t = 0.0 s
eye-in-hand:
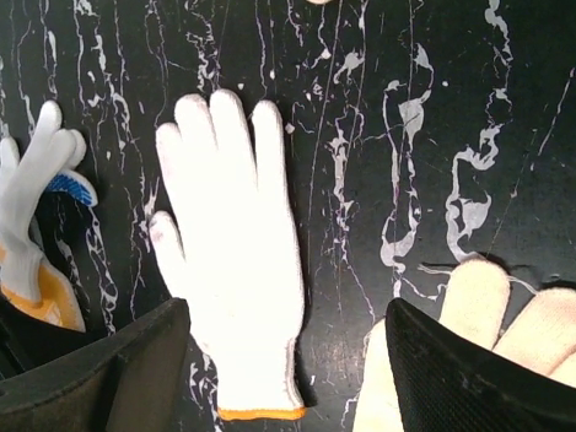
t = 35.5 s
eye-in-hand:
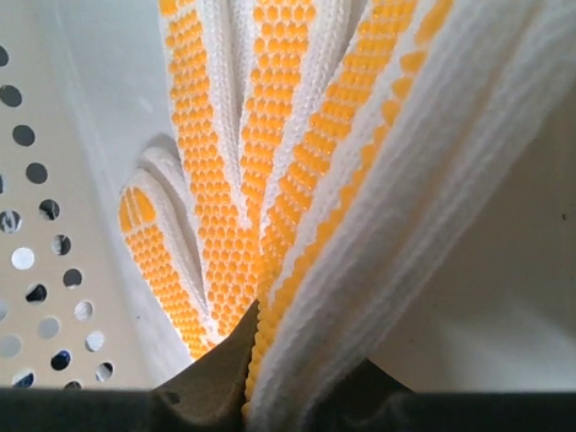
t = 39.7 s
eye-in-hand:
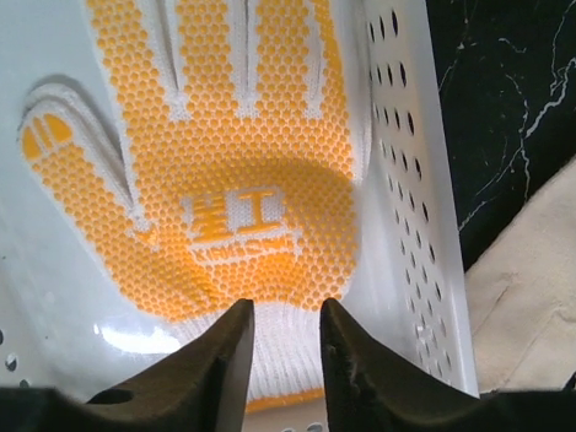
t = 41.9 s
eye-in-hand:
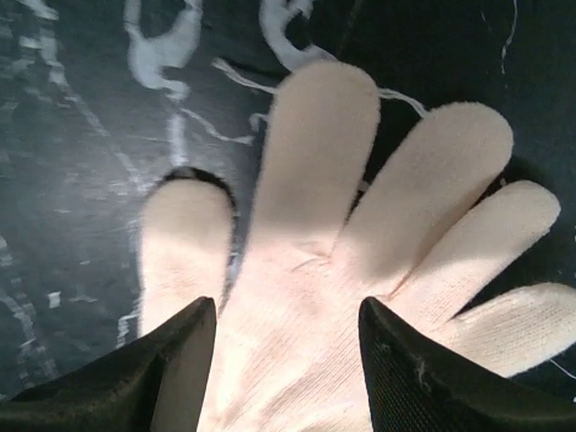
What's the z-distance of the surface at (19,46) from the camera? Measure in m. 0.144 m.
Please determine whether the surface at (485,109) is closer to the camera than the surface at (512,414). No.
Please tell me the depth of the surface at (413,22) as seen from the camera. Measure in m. 0.131 m.
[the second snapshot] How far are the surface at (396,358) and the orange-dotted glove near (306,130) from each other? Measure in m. 0.066 m.
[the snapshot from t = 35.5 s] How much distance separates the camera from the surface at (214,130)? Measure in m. 0.139 m.
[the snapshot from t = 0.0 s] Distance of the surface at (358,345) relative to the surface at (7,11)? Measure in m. 0.461 m.
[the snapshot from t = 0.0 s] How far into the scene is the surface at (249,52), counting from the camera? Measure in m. 0.319 m.
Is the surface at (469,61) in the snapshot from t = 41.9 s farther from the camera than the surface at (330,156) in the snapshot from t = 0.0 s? No.
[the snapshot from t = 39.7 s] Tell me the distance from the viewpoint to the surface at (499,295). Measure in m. 0.239 m.
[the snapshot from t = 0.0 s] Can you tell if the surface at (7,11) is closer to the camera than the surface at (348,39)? No.
